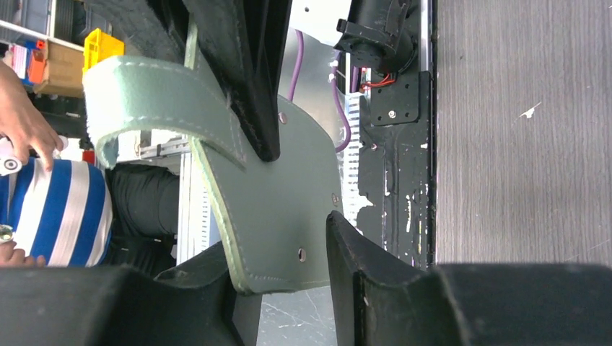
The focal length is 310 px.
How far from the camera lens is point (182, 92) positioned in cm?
8.2

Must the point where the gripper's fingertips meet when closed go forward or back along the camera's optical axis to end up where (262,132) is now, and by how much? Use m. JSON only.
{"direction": "back", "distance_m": 0.028}

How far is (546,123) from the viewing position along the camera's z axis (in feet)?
1.107

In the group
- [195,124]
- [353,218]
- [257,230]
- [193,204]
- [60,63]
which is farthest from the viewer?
[60,63]

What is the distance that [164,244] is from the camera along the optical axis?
103.3cm

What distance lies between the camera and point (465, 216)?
381 millimetres

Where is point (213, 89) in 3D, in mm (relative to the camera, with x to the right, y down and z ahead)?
(-28, -27, 97)

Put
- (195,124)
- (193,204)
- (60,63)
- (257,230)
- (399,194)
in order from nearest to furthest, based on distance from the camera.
(195,124), (257,230), (399,194), (193,204), (60,63)

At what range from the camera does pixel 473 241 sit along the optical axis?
37.5 cm

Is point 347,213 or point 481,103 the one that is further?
point 347,213

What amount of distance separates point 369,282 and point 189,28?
0.281ft

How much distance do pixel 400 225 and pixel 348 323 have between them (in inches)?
14.57

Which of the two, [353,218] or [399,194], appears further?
[353,218]

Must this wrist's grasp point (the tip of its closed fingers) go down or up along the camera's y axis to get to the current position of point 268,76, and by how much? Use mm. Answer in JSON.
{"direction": "up", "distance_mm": 61}

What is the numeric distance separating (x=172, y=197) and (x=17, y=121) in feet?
1.295

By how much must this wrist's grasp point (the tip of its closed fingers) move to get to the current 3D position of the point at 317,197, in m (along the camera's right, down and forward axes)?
(0.012, -0.006, 0.024)

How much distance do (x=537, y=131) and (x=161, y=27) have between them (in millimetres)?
394

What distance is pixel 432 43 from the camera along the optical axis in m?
0.418

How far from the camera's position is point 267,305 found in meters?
0.571

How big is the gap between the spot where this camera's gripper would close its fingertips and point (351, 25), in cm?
25.1

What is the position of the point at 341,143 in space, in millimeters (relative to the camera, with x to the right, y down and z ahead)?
(62, -53, 492)

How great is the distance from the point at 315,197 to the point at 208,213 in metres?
0.578

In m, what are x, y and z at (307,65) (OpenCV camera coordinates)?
(0.010, -0.193, 0.543)

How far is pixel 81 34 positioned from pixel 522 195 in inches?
152.67

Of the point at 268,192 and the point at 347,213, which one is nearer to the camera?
the point at 268,192

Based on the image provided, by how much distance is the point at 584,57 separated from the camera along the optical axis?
0.322 m

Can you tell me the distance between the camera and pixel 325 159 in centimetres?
19.7
